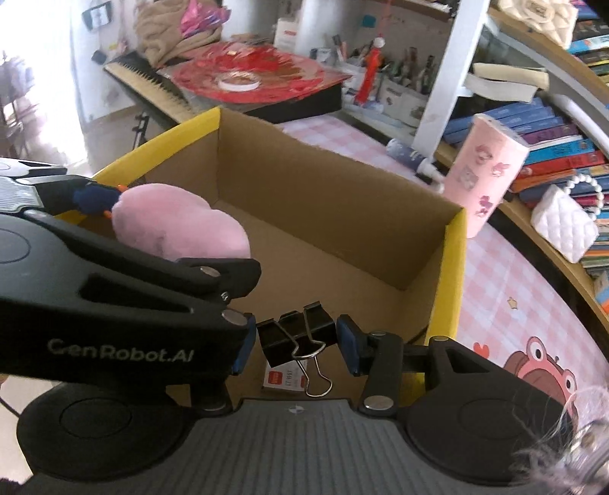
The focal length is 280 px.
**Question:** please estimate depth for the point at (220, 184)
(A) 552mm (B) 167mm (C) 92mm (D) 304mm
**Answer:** (D)

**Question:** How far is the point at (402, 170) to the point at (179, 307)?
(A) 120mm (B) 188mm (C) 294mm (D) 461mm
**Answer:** (D)

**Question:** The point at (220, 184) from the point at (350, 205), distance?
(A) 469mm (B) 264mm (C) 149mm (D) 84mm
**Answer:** (C)

